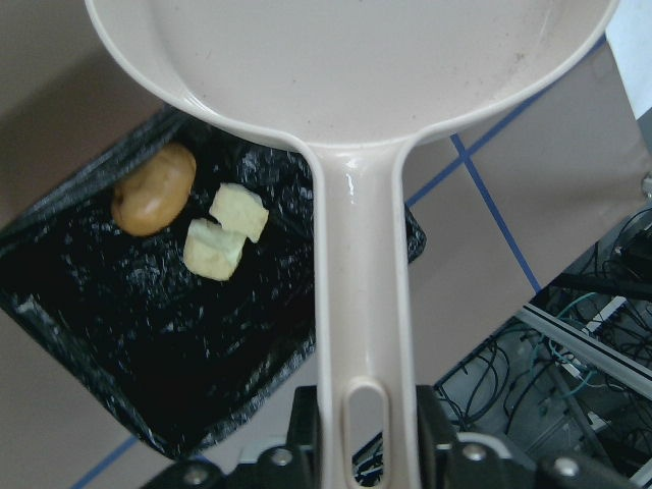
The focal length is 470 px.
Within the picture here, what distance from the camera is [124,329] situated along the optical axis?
1.523 ft

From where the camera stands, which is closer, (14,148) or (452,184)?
(14,148)

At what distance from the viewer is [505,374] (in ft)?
4.811

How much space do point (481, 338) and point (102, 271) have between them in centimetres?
44.2

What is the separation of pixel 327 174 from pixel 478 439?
0.313 feet

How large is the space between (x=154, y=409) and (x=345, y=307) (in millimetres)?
375

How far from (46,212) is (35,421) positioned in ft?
0.793

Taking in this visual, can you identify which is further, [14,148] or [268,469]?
[14,148]

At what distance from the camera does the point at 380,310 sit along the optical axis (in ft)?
0.502

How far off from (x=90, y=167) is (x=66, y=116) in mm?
111

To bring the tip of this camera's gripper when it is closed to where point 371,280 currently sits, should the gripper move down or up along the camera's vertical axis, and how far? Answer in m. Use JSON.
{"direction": "up", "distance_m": 0.046}

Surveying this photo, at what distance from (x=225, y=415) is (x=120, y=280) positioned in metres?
0.166

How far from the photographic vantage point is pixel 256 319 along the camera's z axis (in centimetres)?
49.7

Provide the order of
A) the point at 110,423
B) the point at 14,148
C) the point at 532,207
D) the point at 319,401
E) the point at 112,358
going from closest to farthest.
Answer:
1. the point at 319,401
2. the point at 14,148
3. the point at 112,358
4. the point at 110,423
5. the point at 532,207

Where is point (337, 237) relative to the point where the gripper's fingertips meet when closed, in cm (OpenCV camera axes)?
(-0.9, -6.0, 0.1)

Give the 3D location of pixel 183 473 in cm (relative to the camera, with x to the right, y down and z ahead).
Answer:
(-3.3, 5.2, 10.7)

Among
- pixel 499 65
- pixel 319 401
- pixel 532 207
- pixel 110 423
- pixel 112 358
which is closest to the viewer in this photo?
pixel 319 401

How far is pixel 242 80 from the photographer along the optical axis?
22.9 cm

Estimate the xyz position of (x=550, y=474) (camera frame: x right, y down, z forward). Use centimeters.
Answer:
(4.7, 4.9, 10.1)

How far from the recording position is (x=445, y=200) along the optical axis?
547 millimetres

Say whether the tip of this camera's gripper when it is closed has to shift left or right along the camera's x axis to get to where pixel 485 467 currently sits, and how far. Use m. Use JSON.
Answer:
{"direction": "right", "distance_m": 0.023}

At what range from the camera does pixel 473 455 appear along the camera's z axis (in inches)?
4.31

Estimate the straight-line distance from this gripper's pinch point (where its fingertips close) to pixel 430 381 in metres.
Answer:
0.455

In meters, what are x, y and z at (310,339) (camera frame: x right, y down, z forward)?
(-0.018, 0.094, 0.466)

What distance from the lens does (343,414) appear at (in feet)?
0.489

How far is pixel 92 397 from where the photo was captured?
0.484m
